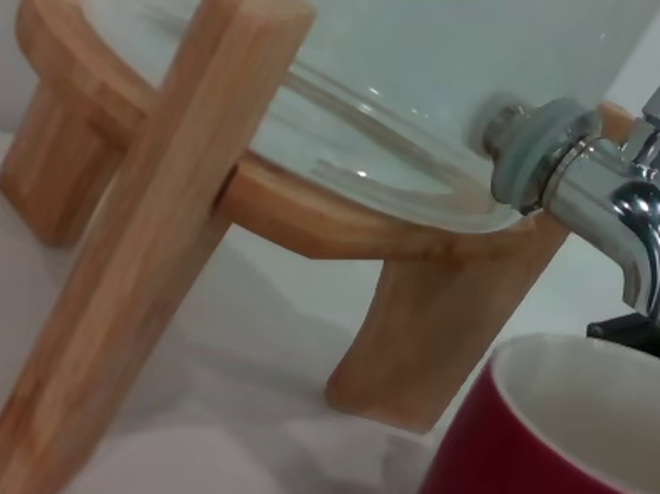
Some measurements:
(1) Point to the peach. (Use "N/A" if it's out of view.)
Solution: N/A
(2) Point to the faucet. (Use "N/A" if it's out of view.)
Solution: (630, 200)
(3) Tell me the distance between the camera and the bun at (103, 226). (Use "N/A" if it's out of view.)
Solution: N/A
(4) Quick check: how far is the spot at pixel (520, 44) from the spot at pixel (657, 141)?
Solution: approximately 4.0 cm
